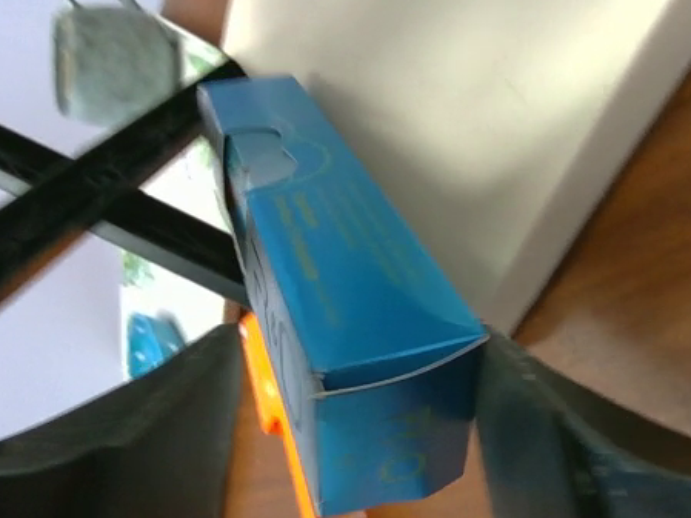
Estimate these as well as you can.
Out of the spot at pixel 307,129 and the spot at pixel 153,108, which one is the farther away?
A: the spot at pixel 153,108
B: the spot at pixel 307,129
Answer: A
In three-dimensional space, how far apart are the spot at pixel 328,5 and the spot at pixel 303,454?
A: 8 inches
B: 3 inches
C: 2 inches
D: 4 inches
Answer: A
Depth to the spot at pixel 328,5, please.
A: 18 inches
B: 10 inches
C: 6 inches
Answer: B
